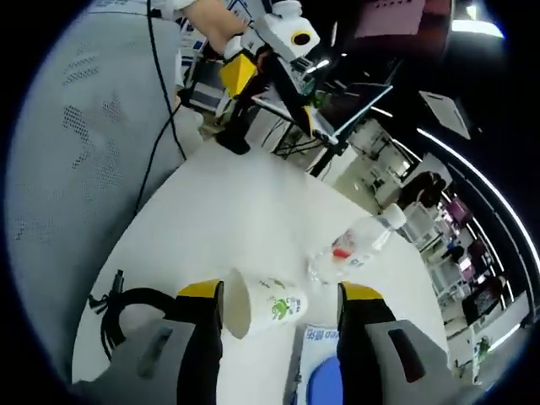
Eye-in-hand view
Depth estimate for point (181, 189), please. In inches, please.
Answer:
10.3 inches
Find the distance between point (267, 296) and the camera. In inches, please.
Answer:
6.1 inches
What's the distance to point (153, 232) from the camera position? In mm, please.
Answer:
188 millimeters
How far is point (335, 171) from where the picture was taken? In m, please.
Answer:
2.037 meters
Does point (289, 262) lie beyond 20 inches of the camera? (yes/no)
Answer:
no
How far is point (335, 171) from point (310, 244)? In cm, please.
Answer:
186.9 centimeters
